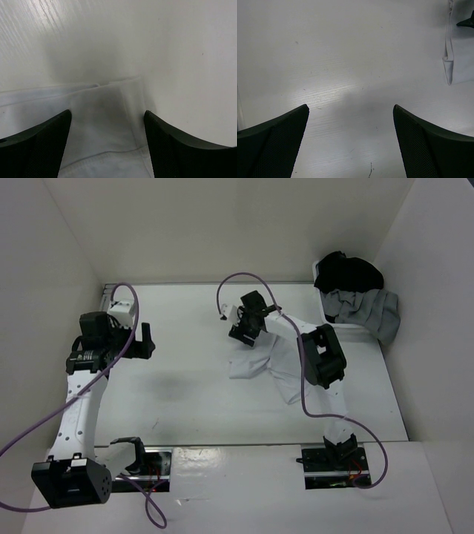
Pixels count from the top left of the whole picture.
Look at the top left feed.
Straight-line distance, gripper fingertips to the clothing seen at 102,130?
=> 2.0cm
